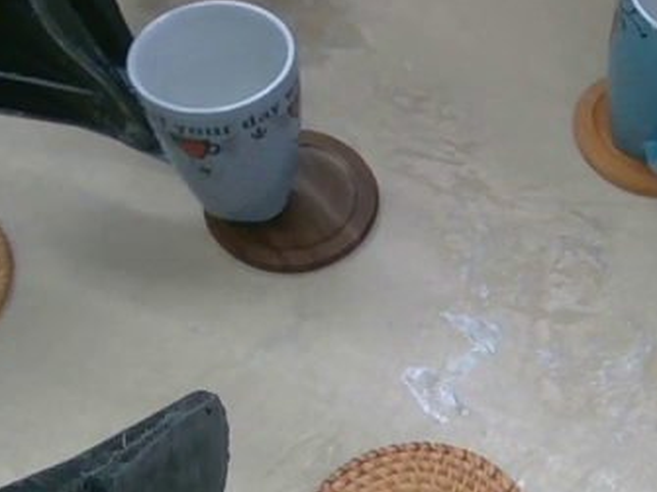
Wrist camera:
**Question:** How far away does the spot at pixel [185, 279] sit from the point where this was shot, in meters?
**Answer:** 0.442 metres.

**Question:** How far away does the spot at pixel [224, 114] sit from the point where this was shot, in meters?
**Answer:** 0.358 metres.

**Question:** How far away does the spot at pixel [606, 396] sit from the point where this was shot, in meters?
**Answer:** 0.393 metres.

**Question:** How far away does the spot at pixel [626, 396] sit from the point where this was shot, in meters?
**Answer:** 0.392 metres.

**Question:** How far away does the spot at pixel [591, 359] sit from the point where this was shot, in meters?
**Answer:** 0.404 metres.

